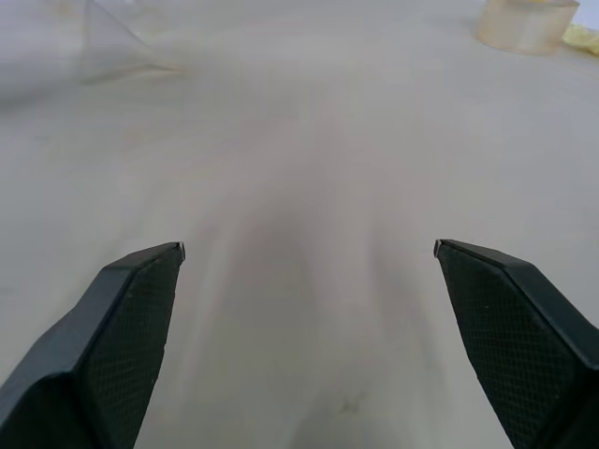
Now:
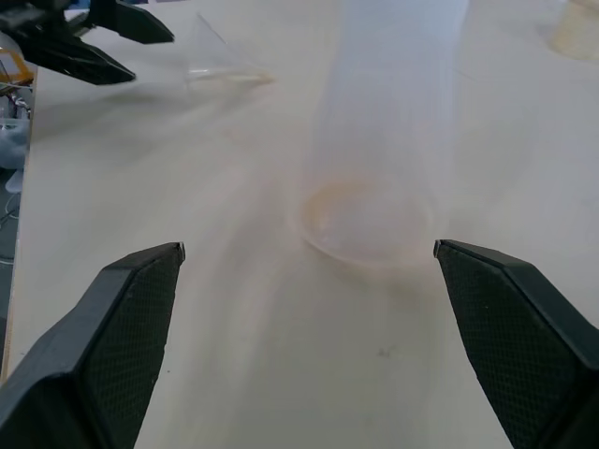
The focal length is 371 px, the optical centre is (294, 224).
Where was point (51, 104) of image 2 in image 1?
out of view
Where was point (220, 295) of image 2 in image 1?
hidden
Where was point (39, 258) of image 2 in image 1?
out of view
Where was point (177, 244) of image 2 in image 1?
on the gripper
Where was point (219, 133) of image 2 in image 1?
[111, 127]
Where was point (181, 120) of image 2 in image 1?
[62, 113]
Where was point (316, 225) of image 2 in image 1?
[232, 237]
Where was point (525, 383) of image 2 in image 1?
on the gripper
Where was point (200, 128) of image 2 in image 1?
[87, 122]
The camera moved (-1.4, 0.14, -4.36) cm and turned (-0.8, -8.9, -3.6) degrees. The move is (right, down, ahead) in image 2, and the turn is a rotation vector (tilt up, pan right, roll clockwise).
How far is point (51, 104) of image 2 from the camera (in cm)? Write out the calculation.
Match in image 1: out of view, so can't triangulate
Depth ≈ 31.1 cm
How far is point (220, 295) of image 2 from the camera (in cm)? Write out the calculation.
Match in image 1: hidden, so can't triangulate
Depth ≈ 16.8 cm
